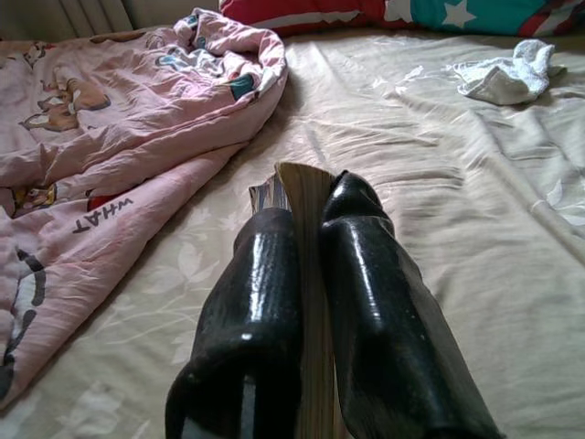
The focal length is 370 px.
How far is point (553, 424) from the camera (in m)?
0.23
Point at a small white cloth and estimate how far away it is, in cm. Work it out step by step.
Pixel: (503, 81)
Edges: (462, 93), (549, 63)
Size in pixels = sqrt((549 - 462)^2 + (93 - 63)^2) = 92 px
Real size ≈ 14.9 cm
Distance = focal length * real size / size in pixels = 370 * 14.9 / 92 = 59.9 cm
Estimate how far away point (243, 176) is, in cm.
49.7
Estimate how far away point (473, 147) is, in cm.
47.5
